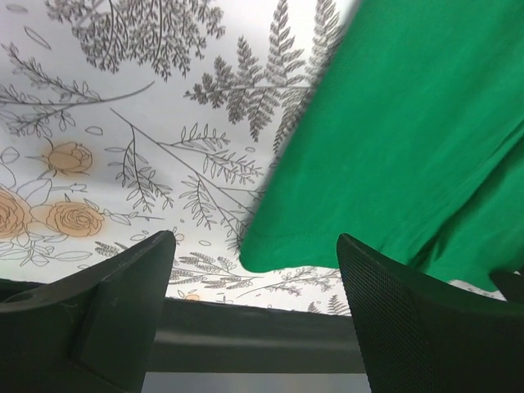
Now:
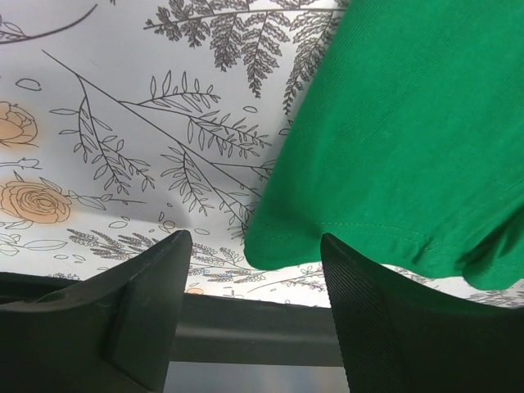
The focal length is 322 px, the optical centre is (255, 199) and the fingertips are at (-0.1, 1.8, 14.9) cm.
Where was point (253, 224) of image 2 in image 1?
[248, 235]
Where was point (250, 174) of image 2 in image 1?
[246, 196]
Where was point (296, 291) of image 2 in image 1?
[277, 295]
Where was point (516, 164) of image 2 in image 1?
[434, 188]
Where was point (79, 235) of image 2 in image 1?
[104, 247]
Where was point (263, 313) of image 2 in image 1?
[248, 319]
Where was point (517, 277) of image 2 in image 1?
[450, 277]
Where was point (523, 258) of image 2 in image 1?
[451, 259]
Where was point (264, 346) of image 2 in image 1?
[247, 353]
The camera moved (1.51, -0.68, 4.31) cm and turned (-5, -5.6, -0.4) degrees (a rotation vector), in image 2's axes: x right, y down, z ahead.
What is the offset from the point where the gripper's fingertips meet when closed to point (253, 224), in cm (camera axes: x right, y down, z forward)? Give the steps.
Match in image 1: (248, 235)
Lens distortion: small
With the camera's turn undone = (248, 235) rotated by (5, 5.6, 0.4) degrees = (279, 207)
Shift in x = 279 − 253 = 26 px
Pixels from centre = 279 − 255 = 24 px
Depth = (focal length × move right − pixels from centre × move ahead) ÷ shift = (322 × 1.51 − 24 × 4.31) ÷ 26 = (486.22 − 103.44) ÷ 26 = 382.78 ÷ 26 = 14.7 cm
Right of the camera = (x − centre x) × depth ÷ focal length = (253 − 255) × 14.7 ÷ 322 = -0.1 cm
Down from the camera = (y − centre y) × depth ÷ focal length = (224 − 199) × 14.7 ÷ 322 = 1.1 cm
From the fingertips = (right, down, depth) − fingertips = (-0.1, 1.1, 14.7) − (-0.1, 1.8, 14.9) = (0.0, -0.7, -0.2) cm
Between the fingers? yes
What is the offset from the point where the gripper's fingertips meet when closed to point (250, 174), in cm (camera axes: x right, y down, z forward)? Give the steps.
Match in image 1: (246, 196)
Lens distortion: small
With the camera's turn undone = (246, 196) rotated by (5, 5.6, 0.4) degrees = (278, 168)
Shift in x = 278 − 250 = 28 px
Pixels from centre = 278 − 255 = 23 px
Depth = (focal length × move right − pixels from centre × move ahead) ÷ shift = (322 × 1.51 − 23 × 4.31) ÷ 28 = (486.22 − 99.13) ÷ 28 = 387.09 ÷ 28 = 13.8 cm
Right of the camera = (x − centre x) × depth ÷ focal length = (250 − 255) × 13.8 ÷ 322 = -0.2 cm
Down from the camera = (y − centre y) × depth ÷ focal length = (174 − 199) × 13.8 ÷ 322 = -1.1 cm
From the fingertips = (right, down, depth) − fingertips = (-0.2, -1.1, 13.8) − (-0.1, 1.8, 14.9) = (-0.1, -2.9, -1.1) cm
Between the fingers? no
